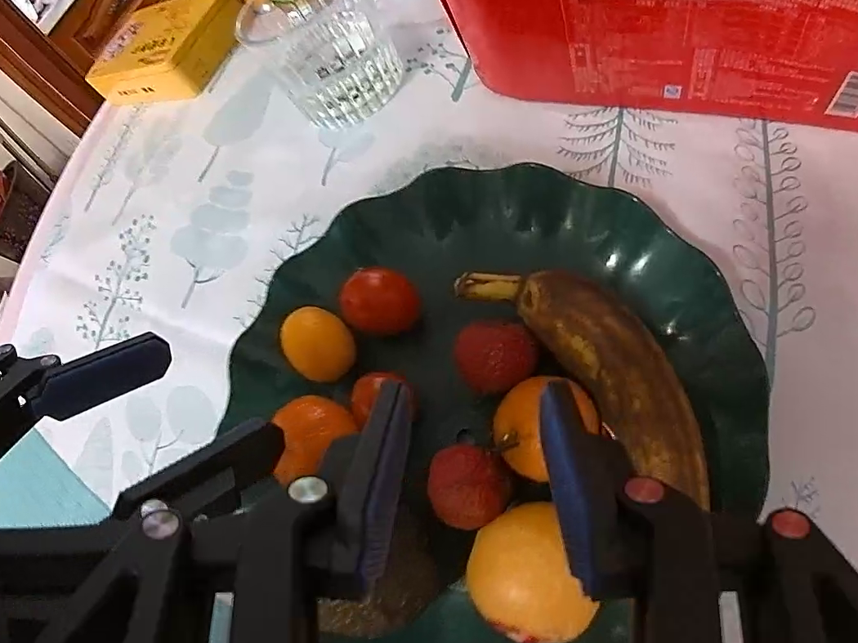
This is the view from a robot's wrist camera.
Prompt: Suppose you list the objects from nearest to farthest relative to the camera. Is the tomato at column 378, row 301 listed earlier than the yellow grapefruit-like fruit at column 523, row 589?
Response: no

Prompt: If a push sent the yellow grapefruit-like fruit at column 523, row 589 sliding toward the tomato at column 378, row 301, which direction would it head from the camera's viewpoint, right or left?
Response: left

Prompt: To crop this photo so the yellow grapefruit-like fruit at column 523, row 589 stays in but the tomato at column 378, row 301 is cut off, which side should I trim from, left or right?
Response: left

